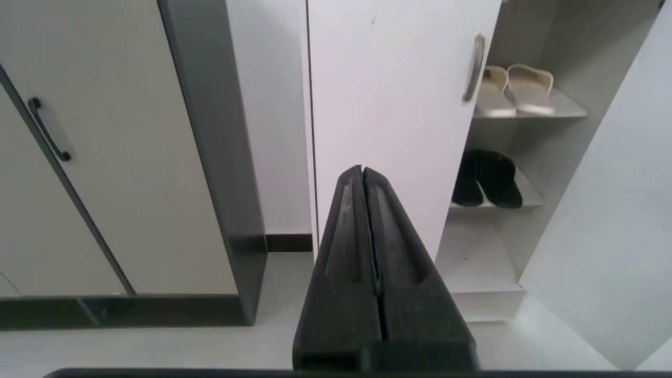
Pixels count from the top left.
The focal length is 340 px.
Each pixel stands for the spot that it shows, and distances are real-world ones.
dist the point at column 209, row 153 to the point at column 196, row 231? Close to 17.5 cm.
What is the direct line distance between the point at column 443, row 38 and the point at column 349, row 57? Best guess: 12.6 cm.
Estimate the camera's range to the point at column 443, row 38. Around 46.0 cm.
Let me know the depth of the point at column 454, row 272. 86.2 cm, roughly.
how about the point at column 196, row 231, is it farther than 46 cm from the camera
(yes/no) Yes.
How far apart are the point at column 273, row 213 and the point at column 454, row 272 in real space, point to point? Close to 51.4 cm.
